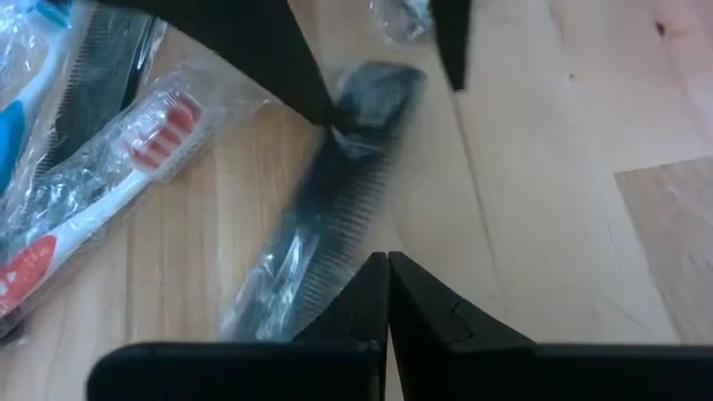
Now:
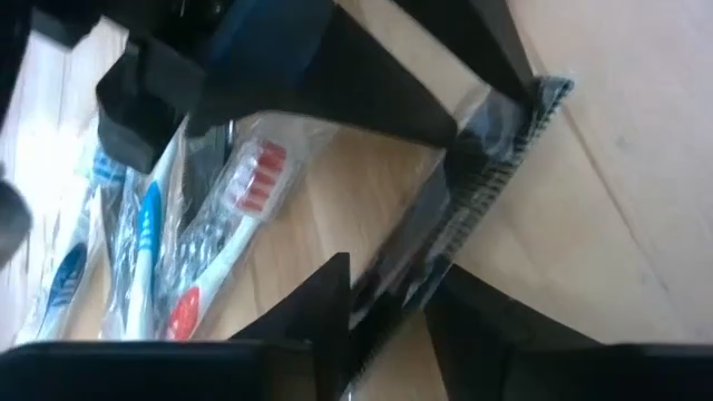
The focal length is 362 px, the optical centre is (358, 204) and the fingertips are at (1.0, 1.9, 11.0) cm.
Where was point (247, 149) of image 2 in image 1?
[158, 99]
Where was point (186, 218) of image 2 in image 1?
[55, 156]
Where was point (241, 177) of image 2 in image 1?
[142, 127]
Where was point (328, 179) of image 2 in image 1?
[239, 154]
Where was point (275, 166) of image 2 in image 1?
[185, 126]
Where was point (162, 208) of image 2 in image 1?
[23, 135]
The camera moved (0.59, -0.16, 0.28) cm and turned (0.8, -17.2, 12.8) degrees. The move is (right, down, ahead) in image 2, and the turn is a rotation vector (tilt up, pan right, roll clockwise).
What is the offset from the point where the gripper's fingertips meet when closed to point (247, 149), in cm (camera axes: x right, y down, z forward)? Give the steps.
Match in image 1: (158, 99)
Lens distortion: small, but the point shifts too little to triangulate reliably
Depth ~ 13.9 cm
Right of the camera = (x - centre x) * depth / focal length = (247 - 358) * 13.9 / 362 = -4.3 cm
Down from the camera = (y - centre y) * depth / focal length = (149 - 204) * 13.9 / 362 = -2.1 cm
From the fingertips = (right, down, depth) - fingertips = (-4.3, -2.1, 13.9) - (1.0, 1.9, 11.0) = (-5.3, -4.0, 2.9) cm
If I closed now, would that point be between the fingertips? no
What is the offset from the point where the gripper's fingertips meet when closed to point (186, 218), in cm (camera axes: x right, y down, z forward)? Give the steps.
Match in image 1: (55, 156)
Lens distortion: small, but the point shifts too little to triangulate reliably
Depth ~ 15.6 cm
Right of the camera = (x - centre x) * depth / focal length = (186 - 358) * 15.6 / 362 = -7.4 cm
Down from the camera = (y - centre y) * depth / focal length = (218 - 204) * 15.6 / 362 = 0.6 cm
From the fingertips = (right, down, depth) - fingertips = (-7.4, 0.6, 15.6) - (1.0, 1.9, 11.0) = (-8.4, -1.3, 4.6) cm
If I closed now, would that point be between the fingertips? no
